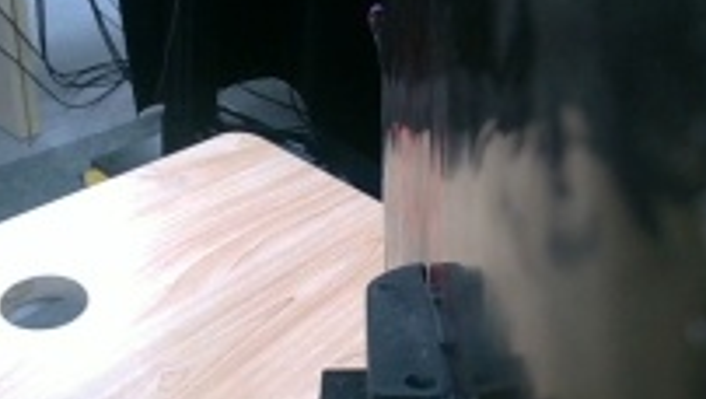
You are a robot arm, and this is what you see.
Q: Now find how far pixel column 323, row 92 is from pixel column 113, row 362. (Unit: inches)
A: 50 in.
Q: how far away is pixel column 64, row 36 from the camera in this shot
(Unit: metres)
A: 1.84 m.
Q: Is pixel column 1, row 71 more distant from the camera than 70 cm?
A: Yes.
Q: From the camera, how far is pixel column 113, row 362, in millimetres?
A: 416 mm.
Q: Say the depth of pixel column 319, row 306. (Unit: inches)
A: 19 in.
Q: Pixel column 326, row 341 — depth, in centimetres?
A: 45 cm.
